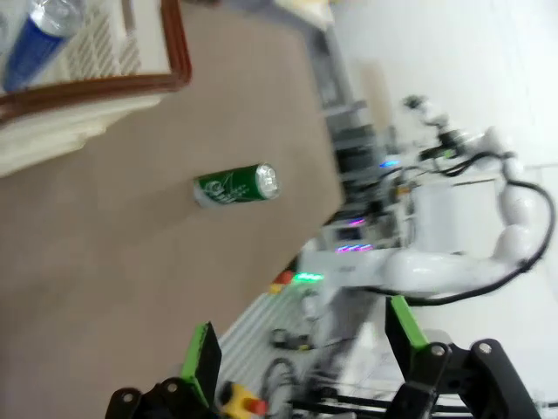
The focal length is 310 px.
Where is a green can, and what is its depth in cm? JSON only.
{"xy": [250, 183], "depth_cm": 42.4}
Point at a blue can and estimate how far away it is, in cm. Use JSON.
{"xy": [53, 21], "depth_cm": 16.1}
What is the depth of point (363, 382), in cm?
105.5
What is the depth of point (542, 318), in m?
2.426
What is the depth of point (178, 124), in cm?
45.2
